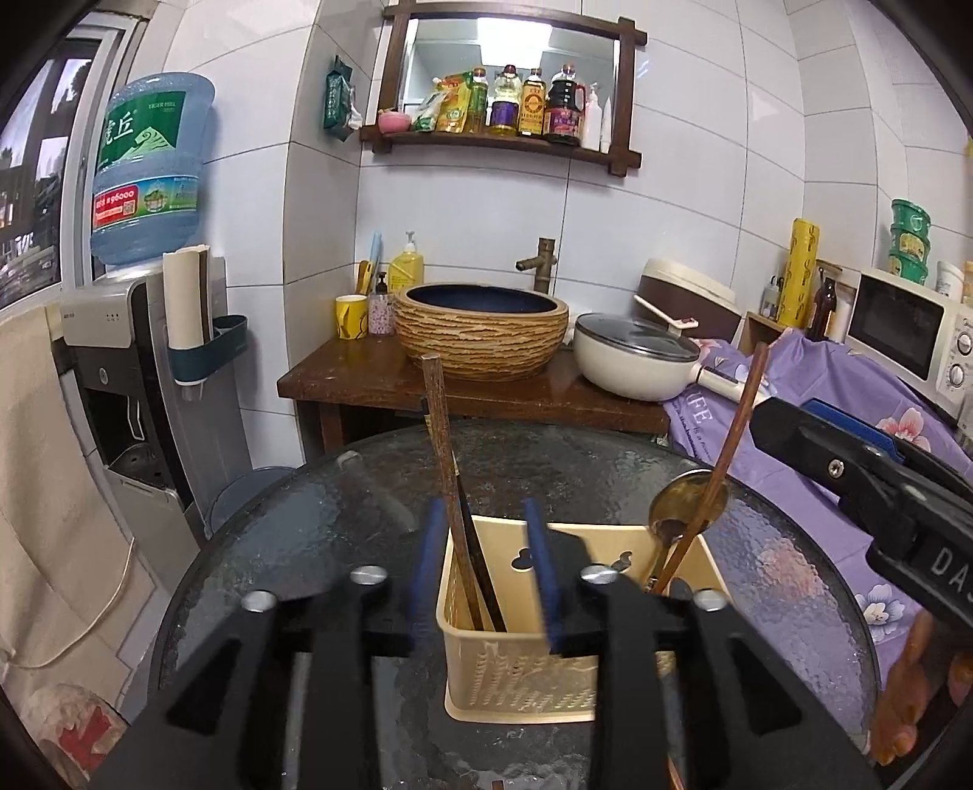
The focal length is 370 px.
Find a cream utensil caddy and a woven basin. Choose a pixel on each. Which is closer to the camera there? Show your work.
Cream utensil caddy: pixel (517, 685), depth ≈ 15.7 cm
Woven basin: pixel (481, 329), depth ≈ 64.9 cm
Compare the depths: 15.7 < 64.9
Answer: cream utensil caddy
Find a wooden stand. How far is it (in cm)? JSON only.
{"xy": [376, 377], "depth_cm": 72.1}
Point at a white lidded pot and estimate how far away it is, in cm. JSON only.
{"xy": [632, 360], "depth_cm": 65.2}
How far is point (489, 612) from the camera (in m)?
0.188
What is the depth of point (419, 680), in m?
0.229
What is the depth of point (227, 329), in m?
0.570
